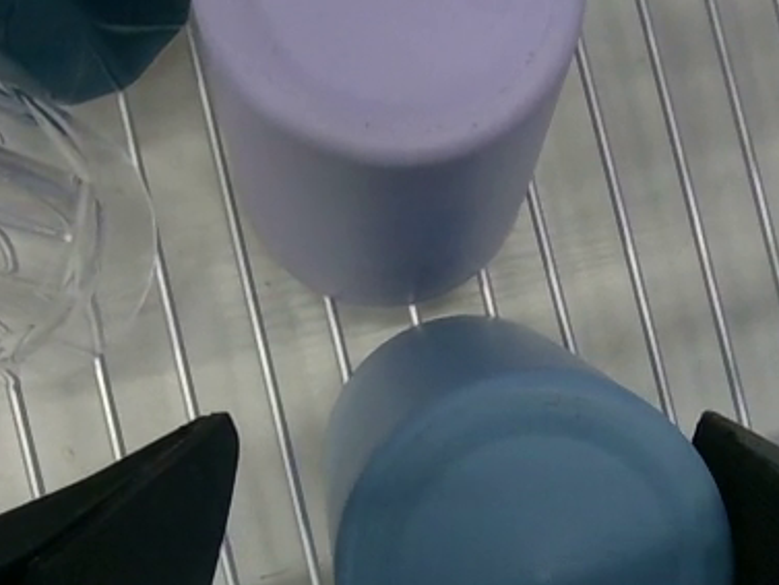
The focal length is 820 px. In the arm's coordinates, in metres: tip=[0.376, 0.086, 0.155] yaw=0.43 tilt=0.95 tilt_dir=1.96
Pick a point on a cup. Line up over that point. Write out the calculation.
Cup: pixel (530, 536)
Going straight down, the gripper lands at: (459, 420)
Error right in the picture ~ 0.007 m
Error up in the picture ~ -0.014 m
Picture right, in the arm's axes = (cos(yaw), sin(yaw)) = (cos(0.43), sin(0.43)) = (0.909, 0.417)
Picture up, in the arm's axes = (-sin(yaw), cos(yaw)) = (-0.417, 0.909)
Move = error right * picture right + error up * picture up = 0.007 * (0.909, 0.417) + (-0.014) * (-0.417, 0.909) = (0.012, -0.010) m
Target = tip + move = (0.376, 0.086) + (0.012, -0.010) = (0.388, 0.076) m
Length of the move = sqrt(0.012**2 + (-0.010)**2) = 0.016 m
Lined up to begin with (within 0.02 m)? 0.016 < 0.02, so yes
